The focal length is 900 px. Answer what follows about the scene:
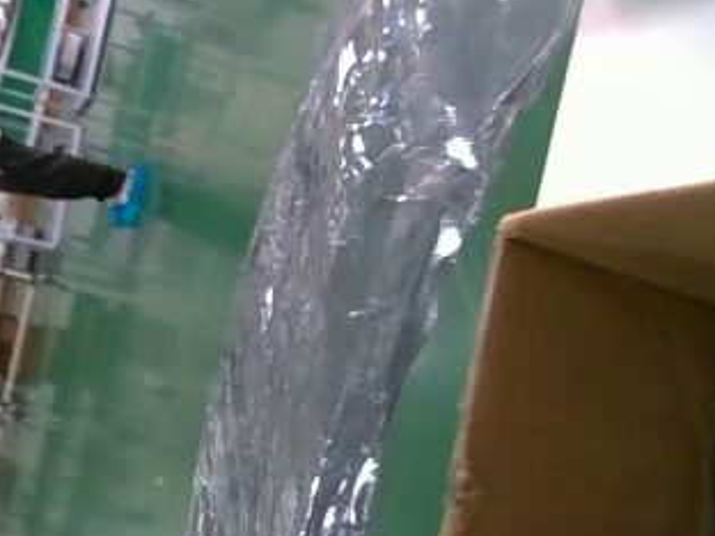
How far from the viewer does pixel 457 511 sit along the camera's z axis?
0.363 metres

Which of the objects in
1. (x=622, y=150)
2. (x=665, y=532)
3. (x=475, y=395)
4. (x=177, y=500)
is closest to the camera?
(x=475, y=395)

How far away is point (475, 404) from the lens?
1.204 feet

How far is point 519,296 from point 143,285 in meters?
3.667

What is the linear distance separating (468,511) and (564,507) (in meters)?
0.048

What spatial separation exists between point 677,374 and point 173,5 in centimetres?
460.5

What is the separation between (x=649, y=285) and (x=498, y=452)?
0.104 metres

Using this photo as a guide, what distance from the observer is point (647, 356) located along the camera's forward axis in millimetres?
411

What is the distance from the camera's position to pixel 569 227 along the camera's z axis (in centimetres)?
36.1

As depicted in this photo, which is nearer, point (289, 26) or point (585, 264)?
point (585, 264)

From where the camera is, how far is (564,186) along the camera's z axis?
60.7cm

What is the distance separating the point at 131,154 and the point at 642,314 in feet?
14.726

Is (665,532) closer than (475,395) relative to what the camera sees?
No

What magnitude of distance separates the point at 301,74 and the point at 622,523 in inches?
104.80

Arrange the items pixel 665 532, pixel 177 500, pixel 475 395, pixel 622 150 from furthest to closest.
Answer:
1. pixel 177 500
2. pixel 622 150
3. pixel 665 532
4. pixel 475 395

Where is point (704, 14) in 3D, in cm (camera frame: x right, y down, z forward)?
(18.8, -13.8, 54.7)

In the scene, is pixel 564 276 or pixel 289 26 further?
pixel 289 26

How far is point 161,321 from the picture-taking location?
11.660 ft

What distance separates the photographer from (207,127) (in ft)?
12.040

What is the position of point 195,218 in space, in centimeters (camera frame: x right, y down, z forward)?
(-63.1, -19.1, 349.4)

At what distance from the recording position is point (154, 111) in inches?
177.05

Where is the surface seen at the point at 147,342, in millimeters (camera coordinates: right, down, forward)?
(-865, 305, 3639)

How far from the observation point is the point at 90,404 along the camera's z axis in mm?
4205
